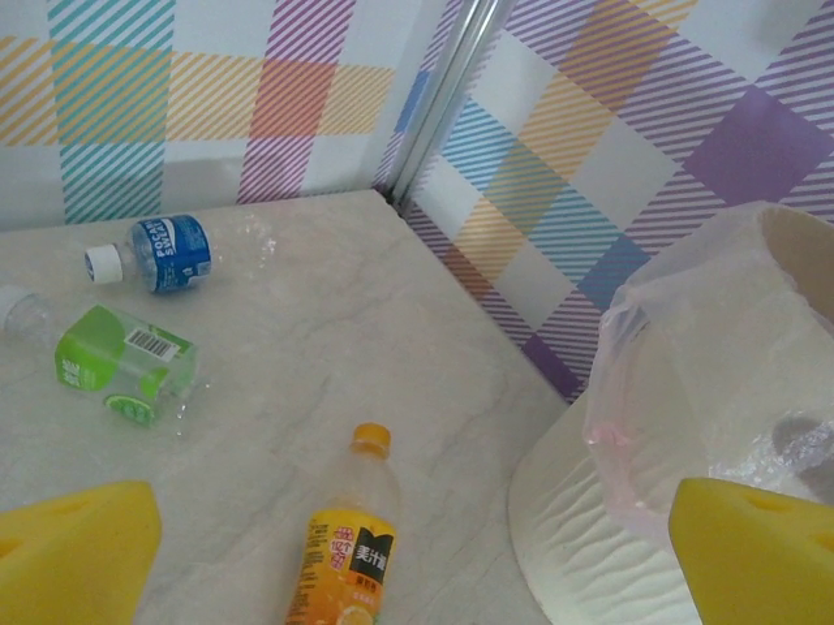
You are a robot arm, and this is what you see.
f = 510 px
- What is the vector from the point where the gripper's fingertips close together to the blue-labelled bottle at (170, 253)? Camera axes: x right, y down, z forward. Unit: inches.
= (-7.9, -3.4, 13.1)
- From the spot where the gripper fingertips meet, where is the label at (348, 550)? I want three numbers in inches, along the camera axes x right, y down, z forward.
= (-1.5, 4.4, 8.9)
